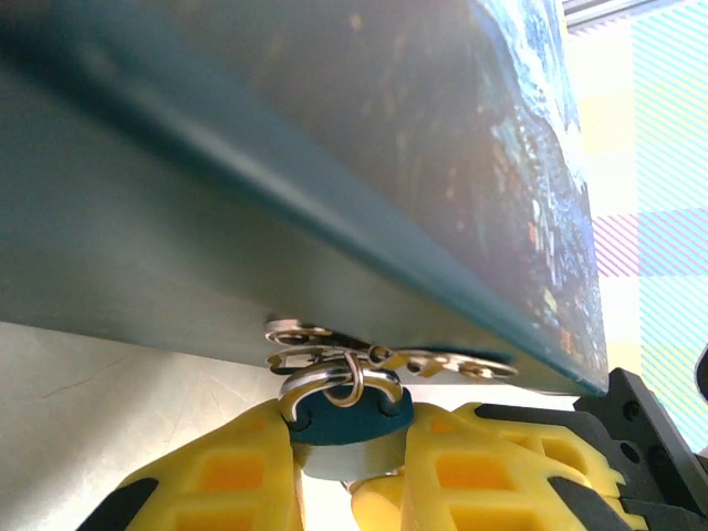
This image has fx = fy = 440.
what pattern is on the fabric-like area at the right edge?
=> It has a pastel check of blue, yellow, purple and white, with fine diagonal stripes in some squares.
How far away does point (396, 361) sit from the point where this was shot? A rough figure will do.
=> Maybe 8cm.
Can you tell how far point (412, 429) is from the camera? A rough figure will do.
=> Approximately 8cm.
How far away from the viewer does the padlock at pixel (332, 424) sit? A rough figure will do.
=> That's 8cm.
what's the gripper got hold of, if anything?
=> a small padlock with keys attached
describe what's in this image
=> Yellow gripper fingers hold a small padlock with keys on its shackle, right next to a large dark green box-like object with a printed picture on one face, with a pale surface and a checked cloth also in view.
